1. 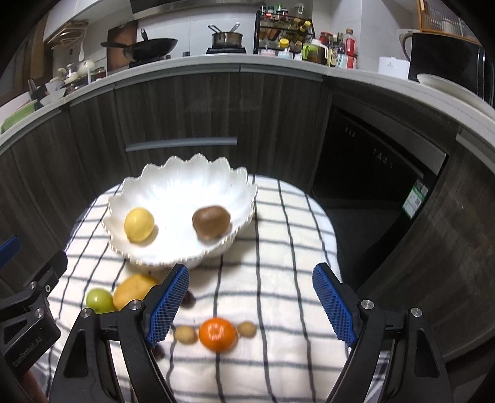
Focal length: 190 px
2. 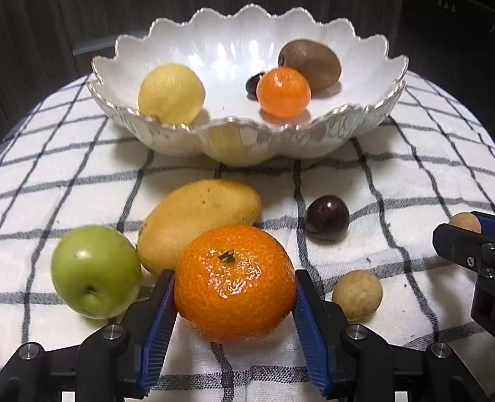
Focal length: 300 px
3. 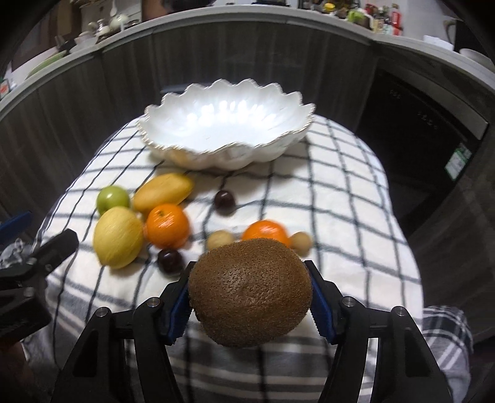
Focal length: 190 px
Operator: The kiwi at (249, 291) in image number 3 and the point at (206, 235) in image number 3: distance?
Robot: 13.3cm
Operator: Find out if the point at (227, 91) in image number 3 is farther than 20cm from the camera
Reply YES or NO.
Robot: YES
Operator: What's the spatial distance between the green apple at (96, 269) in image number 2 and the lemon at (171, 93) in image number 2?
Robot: 14.4cm
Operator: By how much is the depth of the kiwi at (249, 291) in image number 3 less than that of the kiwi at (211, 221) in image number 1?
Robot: 22.1cm
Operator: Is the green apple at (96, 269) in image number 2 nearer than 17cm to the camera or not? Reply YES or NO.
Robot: YES
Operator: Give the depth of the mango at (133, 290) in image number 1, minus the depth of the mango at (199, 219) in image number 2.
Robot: 6.7cm
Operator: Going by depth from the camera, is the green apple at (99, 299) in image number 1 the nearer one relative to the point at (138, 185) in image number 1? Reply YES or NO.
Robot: YES
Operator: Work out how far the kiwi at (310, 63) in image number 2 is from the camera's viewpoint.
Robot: 25.4cm
